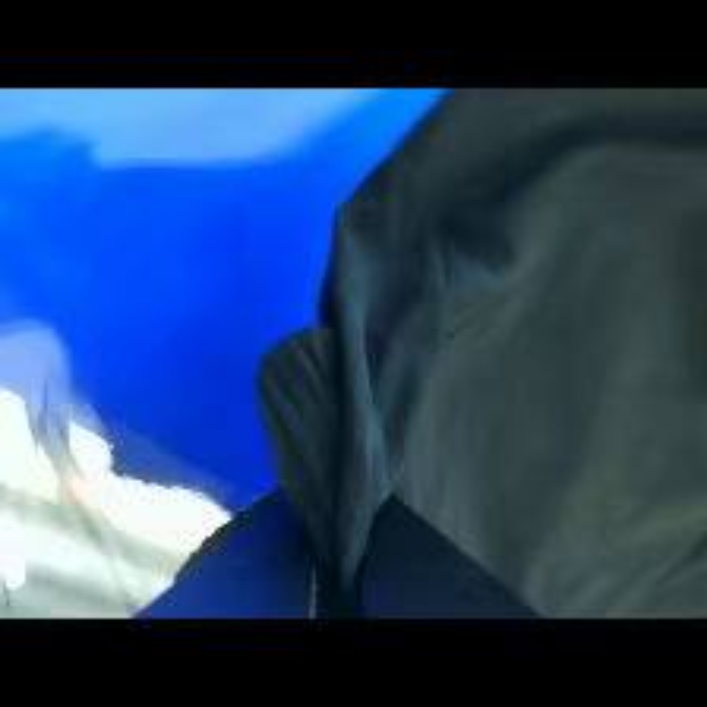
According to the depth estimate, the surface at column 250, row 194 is 197 millimetres from the camera.
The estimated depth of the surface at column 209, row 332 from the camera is 208 millimetres.
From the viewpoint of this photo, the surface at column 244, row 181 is 195 millimetres away.
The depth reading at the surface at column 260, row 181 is 197 millimetres.
